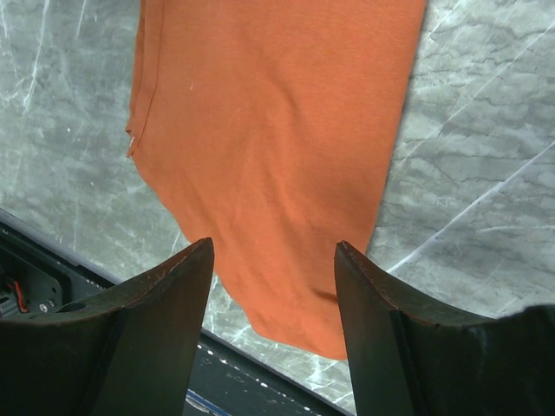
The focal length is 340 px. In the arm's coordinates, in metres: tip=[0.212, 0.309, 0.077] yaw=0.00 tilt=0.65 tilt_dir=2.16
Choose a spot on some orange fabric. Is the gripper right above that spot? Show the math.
Orange fabric: at (266, 103)
Spot straight below the gripper: (316, 205)
Error right in the image ~ -0.030 m
Error up in the image ~ 0.058 m
Image right, in the arm's axes = (cos(yaw), sin(yaw)) = (cos(0.00), sin(0.00)) = (1.000, 0.000)
Image up, in the arm's axes = (-sin(yaw), cos(yaw)) = (0.000, 1.000)
Move = error right * image right + error up * image up = -0.030 * (1.000, 0.000) + 0.058 * (0.000, 1.000) = (-0.030, 0.058) m
Target = tip + move = (0.212, 0.309) + (-0.030, 0.058) = (0.182, 0.367) m
Length of the move = sqrt((-0.030)**2 + 0.058**2) = 0.065 m
Lined up (within 0.02 m)? 0.065 >= 0.02, so no
